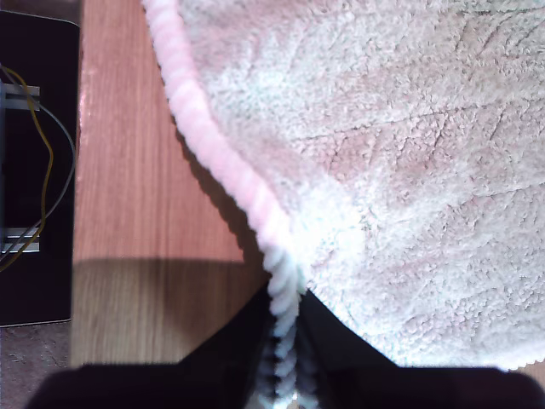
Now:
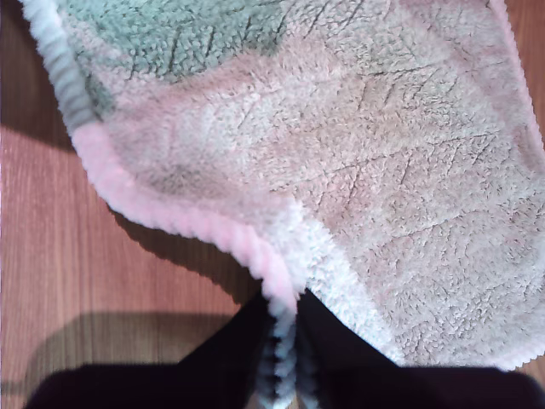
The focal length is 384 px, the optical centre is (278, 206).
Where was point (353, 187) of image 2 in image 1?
[440, 135]
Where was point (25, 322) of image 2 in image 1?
[103, 236]
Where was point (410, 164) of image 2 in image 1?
[502, 118]
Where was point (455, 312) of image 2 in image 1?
[525, 283]
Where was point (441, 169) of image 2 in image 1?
[533, 130]
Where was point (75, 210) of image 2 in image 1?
[157, 126]
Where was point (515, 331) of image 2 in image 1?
out of view
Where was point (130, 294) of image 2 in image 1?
[206, 221]
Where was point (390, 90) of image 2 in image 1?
[492, 33]
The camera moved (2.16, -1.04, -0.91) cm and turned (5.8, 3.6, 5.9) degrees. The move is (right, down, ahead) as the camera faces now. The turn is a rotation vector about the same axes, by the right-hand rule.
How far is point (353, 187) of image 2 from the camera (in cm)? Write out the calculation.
In image 1: (440, 135)
Lens distortion: small
Without the rotation = (440, 135) rotated by (-5.8, -3.6, -5.9) degrees = (404, 161)
Disparity in x = 404 - 353 = 51 px
Pixels from centre = 404 - 278 = 126 px
Depth = (focal length × move right - pixels from centre × move ahead) / disparity = (384 × 2.16 - 126 × (-0.91)) / 51 = (829.44 - (-114.66)) / 51 = 944.1 / 51 = 18.5 cm
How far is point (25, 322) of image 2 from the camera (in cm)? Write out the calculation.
In image 1: (103, 236)
Lens distortion: small
Without the rotation = (103, 236) rotated by (-5.8, -3.6, -5.9) degrees = (76, 297)
Disparity in x = 76 - 25 = 51 px
Pixels from centre = 76 - 278 = -202 px
Depth = (focal length × move right - pixels from centre × move ahead) / disparity = (384 × 2.16 - (-202) × (-0.91)) / 51 = (829.44 - 183.82) / 51 = 645.62 / 51 = 12.7 cm
